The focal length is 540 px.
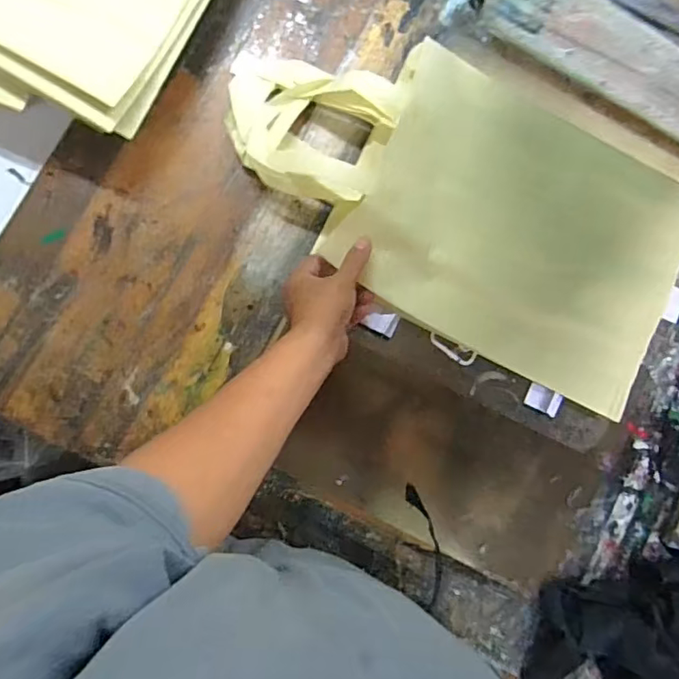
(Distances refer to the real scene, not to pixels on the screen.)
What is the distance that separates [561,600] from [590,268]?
1.240 feet

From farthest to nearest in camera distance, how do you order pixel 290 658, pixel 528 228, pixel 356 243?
pixel 528 228, pixel 356 243, pixel 290 658

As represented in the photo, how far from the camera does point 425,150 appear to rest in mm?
590

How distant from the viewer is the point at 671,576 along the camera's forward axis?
614 millimetres

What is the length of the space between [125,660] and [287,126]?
0.517 m

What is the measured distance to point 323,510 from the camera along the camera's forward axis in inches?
24.15

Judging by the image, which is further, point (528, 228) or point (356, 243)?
point (528, 228)

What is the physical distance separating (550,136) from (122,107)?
481 mm

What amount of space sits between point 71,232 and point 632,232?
64.3 cm

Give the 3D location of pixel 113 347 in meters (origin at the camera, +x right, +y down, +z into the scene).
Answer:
(-0.243, 0.007, 0.601)

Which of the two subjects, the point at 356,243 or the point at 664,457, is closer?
the point at 356,243

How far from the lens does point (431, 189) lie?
60.1 cm

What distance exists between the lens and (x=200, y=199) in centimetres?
60.9

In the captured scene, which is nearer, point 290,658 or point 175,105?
point 290,658

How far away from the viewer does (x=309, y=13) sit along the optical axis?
2.063 ft

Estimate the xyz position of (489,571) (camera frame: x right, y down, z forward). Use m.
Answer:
(0.169, 0.258, 0.624)

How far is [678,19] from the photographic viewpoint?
0.854 ft

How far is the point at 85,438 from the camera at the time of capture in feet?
1.971

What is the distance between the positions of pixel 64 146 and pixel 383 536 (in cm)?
55.5

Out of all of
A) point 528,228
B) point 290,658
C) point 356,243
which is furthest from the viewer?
point 528,228

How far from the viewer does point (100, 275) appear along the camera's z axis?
0.602 metres

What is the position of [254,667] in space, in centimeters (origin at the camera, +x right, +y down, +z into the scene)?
(-3.7, 14.2, 25.0)

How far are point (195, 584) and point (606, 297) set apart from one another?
545mm
